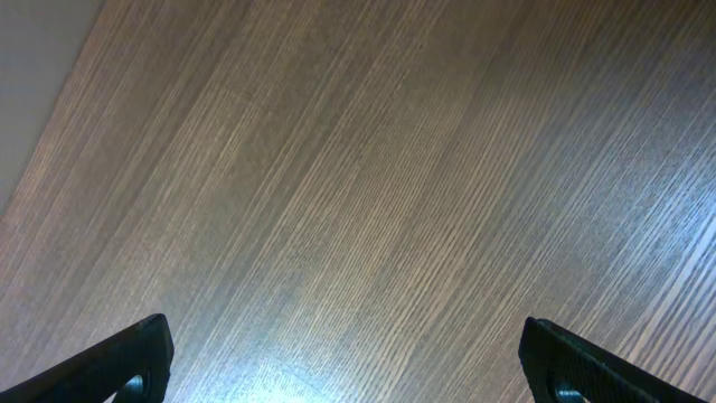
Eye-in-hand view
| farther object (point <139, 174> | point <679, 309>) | point <139, 174> |
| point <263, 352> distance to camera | 0.288m |
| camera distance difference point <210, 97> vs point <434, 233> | 0.042m |
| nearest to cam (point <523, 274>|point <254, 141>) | point <523, 274> |
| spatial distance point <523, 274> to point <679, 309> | 0.099m |
